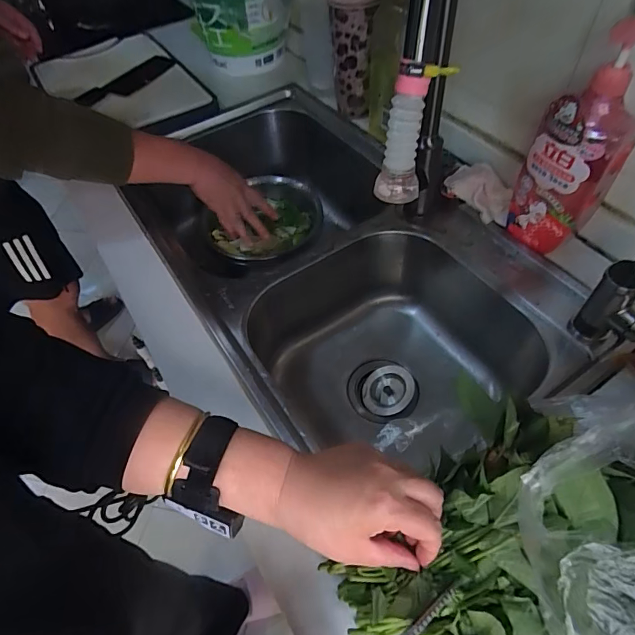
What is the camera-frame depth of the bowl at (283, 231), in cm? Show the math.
Edges: (204, 218), (323, 218)
True size across the view ≈ 23.2 cm
Size in the image = 323 - 204 = 119 px
Focal length ≈ 440 px
Distance from the camera = focal length · true size / size in the image = 440 · 23.2 / 119 = 85.8 cm
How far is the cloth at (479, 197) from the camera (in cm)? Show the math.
Edges: (444, 179), (506, 224)
True size across the view ≈ 11.5 cm
Size in the image = √((506 - 444)² + (224 - 179)²) = 77 px
Distance from the camera = focal length · true size / size in the image = 440 · 11.5 / 77 = 65.7 cm
